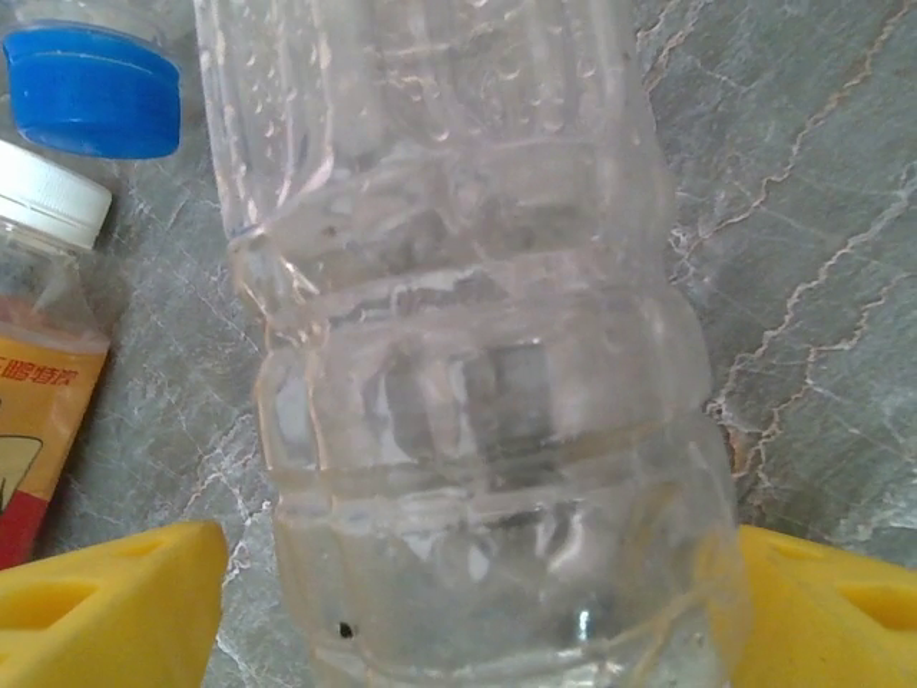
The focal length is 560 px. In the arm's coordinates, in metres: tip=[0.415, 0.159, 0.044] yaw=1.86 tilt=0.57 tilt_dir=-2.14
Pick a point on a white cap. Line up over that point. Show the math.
White cap: pixel (46, 197)
Where the gripper would land: (466, 550)
Offset right in the picture ≈ -0.107 m
Offset up in the picture ≈ 0.068 m
Picture right, in the arm's axes = (cos(yaw), sin(yaw)) = (cos(1.86), sin(1.86)) = (-0.285, 0.958)
Picture up, in the arm's axes = (-sin(yaw), cos(yaw)) = (-0.958, -0.285)
Move = offset right × picture right + offset up × picture up = -0.107 × (-0.285, 0.958) + 0.068 × (-0.958, -0.285) = (-0.035, -0.122) m
Target = tip + move = (0.415, 0.159) + (-0.035, -0.122) = (0.380, 0.037) m
Distance to move = √((-0.035)² + (-0.122)²) = 0.127 m
Lined up before moving (within 0.02 m)? 0.127 ≥ 0.02, so no
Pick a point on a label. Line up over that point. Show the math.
Label: pixel (46, 383)
Where the gripper would land: (466, 550)
Offset right in the picture ≈ -0.105 m
Offset up in the picture ≈ 0.025 m
Picture right, in the arm's axes = (cos(yaw), sin(yaw)) = (cos(1.86), sin(1.86)) = (-0.285, 0.958)
Picture up, in the arm's axes = (-sin(yaw), cos(yaw)) = (-0.958, -0.285)
Move = offset right × picture right + offset up × picture up = -0.105 × (-0.285, 0.958) + 0.025 × (-0.958, -0.285) = (0.006, -0.108) m
Target = tip + move = (0.415, 0.159) + (0.006, -0.108) = (0.421, 0.051) m
Distance to move = √(0.006² + (-0.108)²) = 0.108 m
Lined up before moving (within 0.02 m)? 0.108 ≥ 0.02, so no
